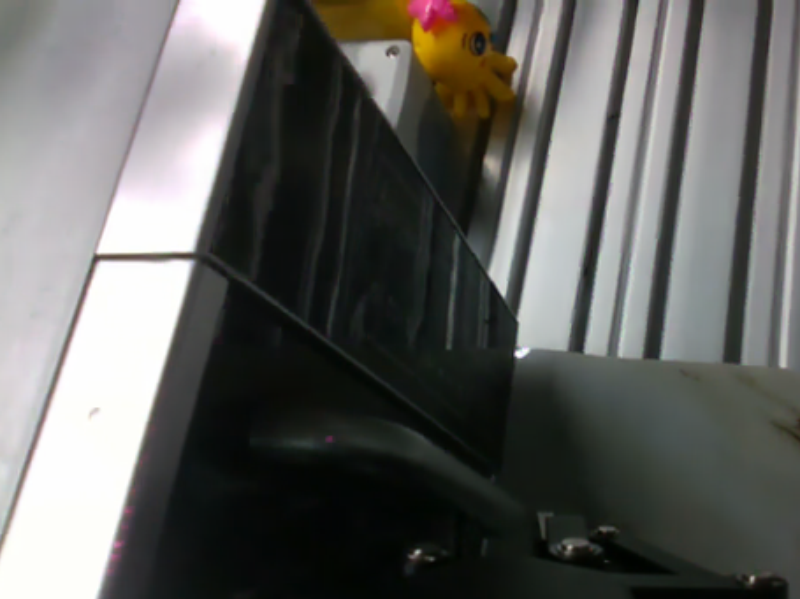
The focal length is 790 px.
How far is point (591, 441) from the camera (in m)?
0.396
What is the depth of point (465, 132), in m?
0.492
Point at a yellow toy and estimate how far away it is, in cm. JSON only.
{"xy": [470, 71], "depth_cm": 46.6}
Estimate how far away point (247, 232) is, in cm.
16.6
